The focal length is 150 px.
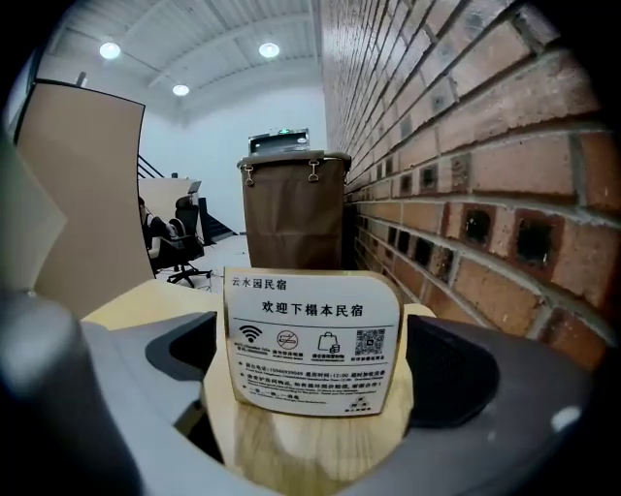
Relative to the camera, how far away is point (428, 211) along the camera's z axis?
201 millimetres

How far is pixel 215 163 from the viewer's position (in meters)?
3.794

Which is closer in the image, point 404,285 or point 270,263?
point 404,285

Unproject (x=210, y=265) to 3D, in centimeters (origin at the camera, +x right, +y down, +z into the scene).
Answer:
(-162.0, 33.1, 210.0)

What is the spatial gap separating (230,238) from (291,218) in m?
4.110

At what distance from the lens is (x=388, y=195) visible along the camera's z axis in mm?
352

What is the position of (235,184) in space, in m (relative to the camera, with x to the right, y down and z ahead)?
(-2.260, -1.857, 3.975)

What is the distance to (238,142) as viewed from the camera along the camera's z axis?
3.608 meters

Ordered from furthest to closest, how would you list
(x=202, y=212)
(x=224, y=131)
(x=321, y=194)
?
1. (x=224, y=131)
2. (x=202, y=212)
3. (x=321, y=194)

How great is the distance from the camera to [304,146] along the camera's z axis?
3.638 meters

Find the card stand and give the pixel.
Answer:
(312, 334)

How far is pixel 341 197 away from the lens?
0.462m

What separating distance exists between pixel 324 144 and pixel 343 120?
3.192 metres

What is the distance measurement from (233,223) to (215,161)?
82.70 inches

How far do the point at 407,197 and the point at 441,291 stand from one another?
19.4 centimetres

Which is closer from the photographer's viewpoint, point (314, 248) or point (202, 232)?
point (314, 248)

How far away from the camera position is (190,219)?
149.8 cm

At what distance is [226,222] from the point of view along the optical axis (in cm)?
431.7
